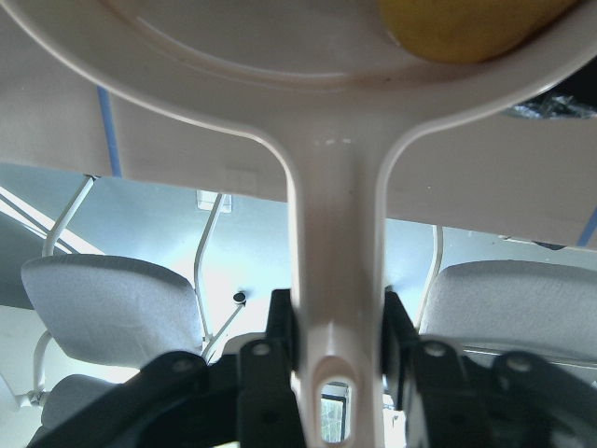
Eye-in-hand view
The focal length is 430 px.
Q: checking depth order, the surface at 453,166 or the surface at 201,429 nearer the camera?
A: The surface at 201,429.
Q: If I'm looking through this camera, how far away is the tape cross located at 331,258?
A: I'd need a view that shows the tape cross, and this one doesn't.
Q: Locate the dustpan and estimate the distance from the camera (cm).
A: 308,56, 18.2 cm
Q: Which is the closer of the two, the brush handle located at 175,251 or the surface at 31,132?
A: I don't see the brush handle anywhere in the frame.
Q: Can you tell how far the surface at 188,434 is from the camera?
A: 10.6 cm.
